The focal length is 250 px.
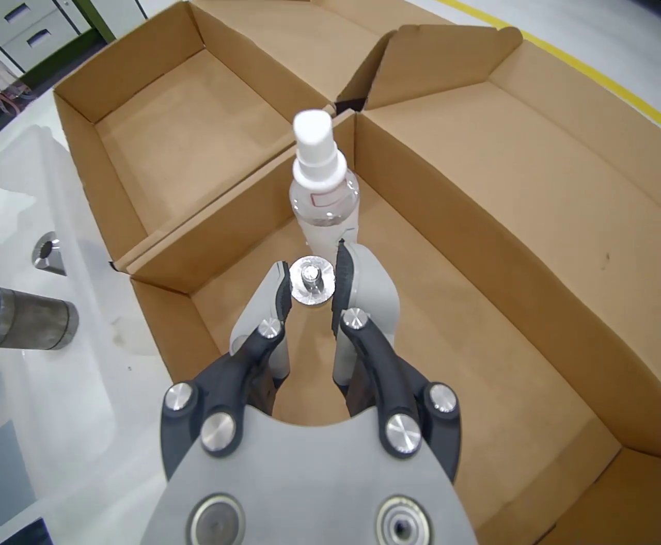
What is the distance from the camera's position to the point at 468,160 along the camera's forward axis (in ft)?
0.561

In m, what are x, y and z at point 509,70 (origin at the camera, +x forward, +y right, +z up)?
(0.254, 0.216, 0.214)

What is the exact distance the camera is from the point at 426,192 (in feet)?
0.599

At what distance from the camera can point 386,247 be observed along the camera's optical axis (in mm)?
220

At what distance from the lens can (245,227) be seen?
0.210 metres

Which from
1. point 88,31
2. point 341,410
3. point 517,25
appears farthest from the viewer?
point 517,25

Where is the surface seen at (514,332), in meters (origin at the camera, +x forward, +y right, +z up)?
(0.183, 0.152, -0.056)

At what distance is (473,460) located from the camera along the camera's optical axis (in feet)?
0.528

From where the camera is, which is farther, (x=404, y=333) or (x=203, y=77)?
(x=203, y=77)

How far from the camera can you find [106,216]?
213mm

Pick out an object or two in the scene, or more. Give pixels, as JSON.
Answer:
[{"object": "clear spray bottle", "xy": [323, 188]}]

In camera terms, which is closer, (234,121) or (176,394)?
(176,394)

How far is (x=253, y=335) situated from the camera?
0.277ft

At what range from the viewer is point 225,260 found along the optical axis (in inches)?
8.92

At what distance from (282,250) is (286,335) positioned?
77 millimetres

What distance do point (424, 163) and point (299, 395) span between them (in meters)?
0.196

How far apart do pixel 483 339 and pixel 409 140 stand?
0.161 metres

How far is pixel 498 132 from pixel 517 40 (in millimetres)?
156
